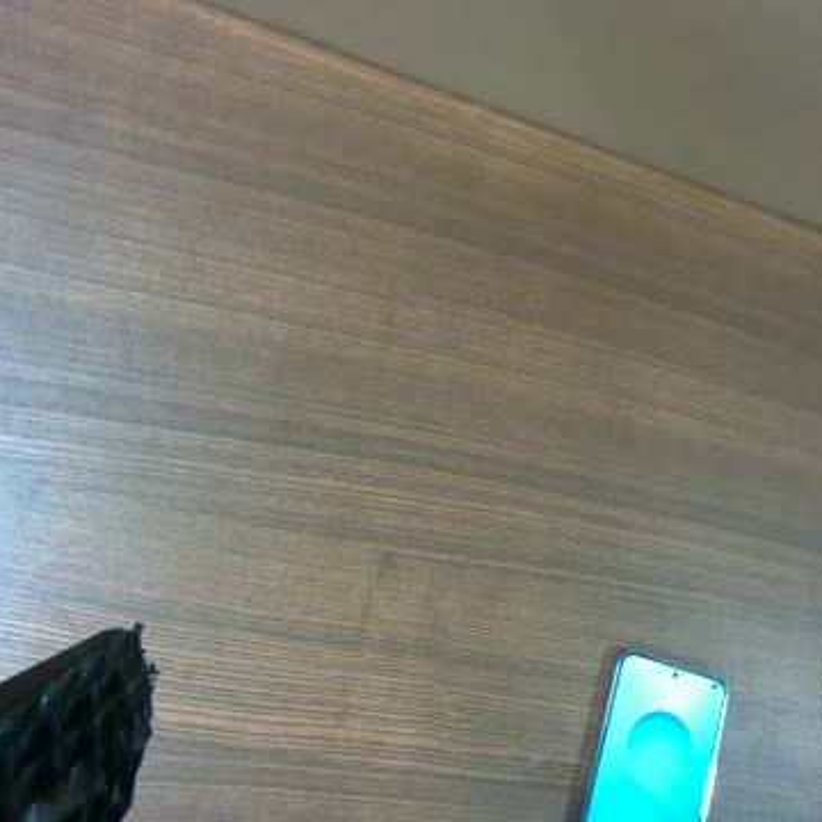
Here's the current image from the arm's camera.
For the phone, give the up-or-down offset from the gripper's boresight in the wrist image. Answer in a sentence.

Relative to where the jaws point in the wrist view, the phone is 28.5 cm down.

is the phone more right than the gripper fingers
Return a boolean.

True

